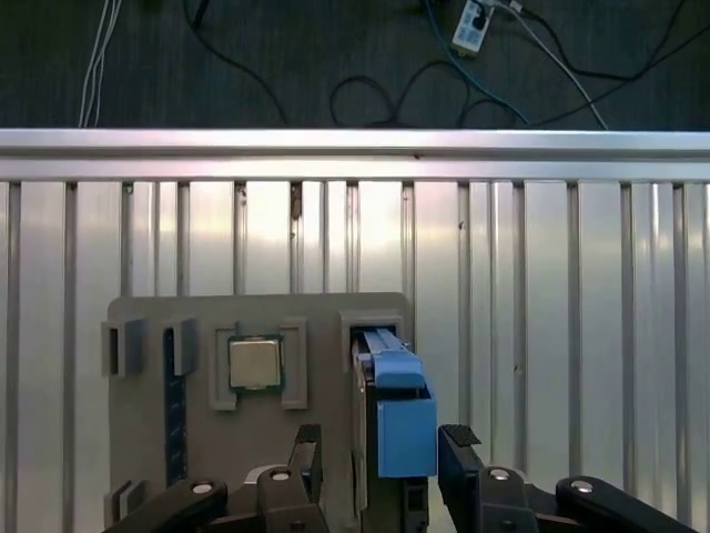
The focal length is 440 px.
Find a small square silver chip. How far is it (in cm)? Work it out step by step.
Location: (255, 358)
Edges: (230, 363), (280, 363)
Size in pixels = 280 − 230 = 50 px
Actual size ≈ 3.3 cm
Depth = focal length × actual size ÷ size in pixels = 440 × 3.3 ÷ 50 = 29.0 cm
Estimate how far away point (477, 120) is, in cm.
117.5
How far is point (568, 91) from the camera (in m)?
1.183
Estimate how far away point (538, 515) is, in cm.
10.7
